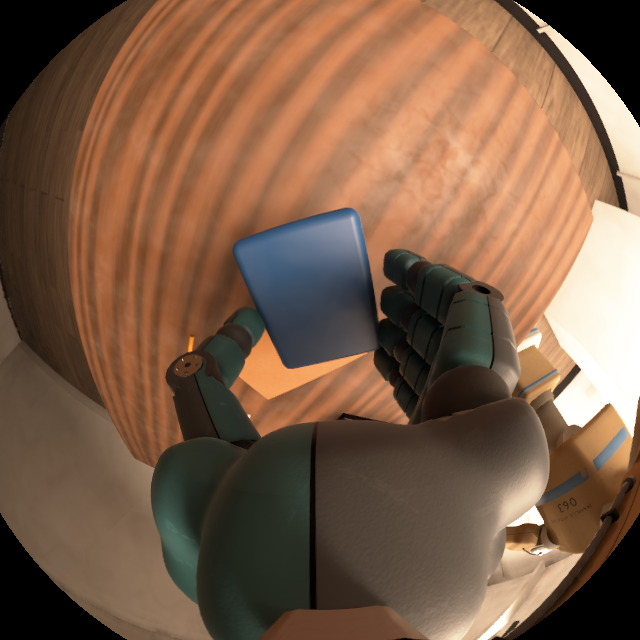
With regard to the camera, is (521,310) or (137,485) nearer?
(521,310)

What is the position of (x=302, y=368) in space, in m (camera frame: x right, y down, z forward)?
(-0.026, 0.073, 0.334)

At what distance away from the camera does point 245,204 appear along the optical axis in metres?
0.214

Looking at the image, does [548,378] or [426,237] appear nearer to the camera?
[426,237]

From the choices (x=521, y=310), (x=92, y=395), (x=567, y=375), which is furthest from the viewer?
(x=567, y=375)

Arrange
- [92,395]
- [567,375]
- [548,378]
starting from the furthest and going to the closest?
[567,375], [92,395], [548,378]

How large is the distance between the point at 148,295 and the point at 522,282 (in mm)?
598

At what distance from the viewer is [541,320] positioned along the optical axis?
1.288 metres

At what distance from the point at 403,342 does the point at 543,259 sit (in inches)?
14.27

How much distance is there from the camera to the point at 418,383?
130 millimetres

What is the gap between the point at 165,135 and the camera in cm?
15.4

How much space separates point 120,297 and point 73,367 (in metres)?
3.001

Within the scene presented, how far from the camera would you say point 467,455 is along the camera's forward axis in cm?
2.7

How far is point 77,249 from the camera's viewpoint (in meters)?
0.208

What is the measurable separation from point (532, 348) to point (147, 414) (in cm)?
120.7

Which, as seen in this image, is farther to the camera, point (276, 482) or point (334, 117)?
point (334, 117)

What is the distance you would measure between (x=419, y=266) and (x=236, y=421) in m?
0.124

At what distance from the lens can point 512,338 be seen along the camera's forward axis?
2.17 inches

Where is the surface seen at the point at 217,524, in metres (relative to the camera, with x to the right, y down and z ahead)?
(-0.014, 0.028, 0.020)

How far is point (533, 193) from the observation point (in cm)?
18.7

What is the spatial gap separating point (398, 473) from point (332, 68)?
304mm

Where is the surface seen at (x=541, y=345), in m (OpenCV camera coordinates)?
(2.204, 0.254, 1.456)

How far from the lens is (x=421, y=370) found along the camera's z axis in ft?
0.418
